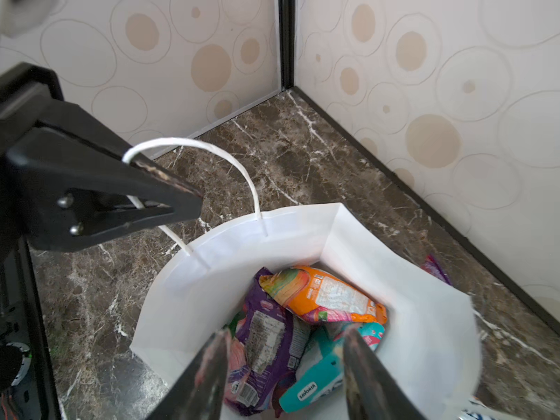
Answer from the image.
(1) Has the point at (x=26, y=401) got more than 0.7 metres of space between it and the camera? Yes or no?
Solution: No.
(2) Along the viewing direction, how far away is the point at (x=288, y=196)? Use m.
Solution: 0.520 metres.
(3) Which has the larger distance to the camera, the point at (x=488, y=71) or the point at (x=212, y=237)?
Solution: The point at (x=488, y=71).
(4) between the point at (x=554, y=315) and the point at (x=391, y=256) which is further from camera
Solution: The point at (x=554, y=315).
